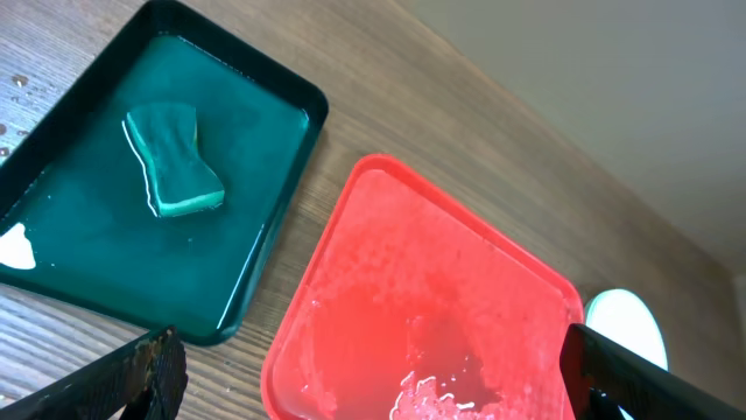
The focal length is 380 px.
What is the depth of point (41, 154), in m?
0.278
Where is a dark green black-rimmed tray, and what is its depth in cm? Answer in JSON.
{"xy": [161, 272], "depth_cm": 30.8}
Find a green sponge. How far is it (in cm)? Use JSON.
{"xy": [182, 182], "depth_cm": 30.8}
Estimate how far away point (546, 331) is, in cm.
51.5
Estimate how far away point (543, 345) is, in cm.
50.5
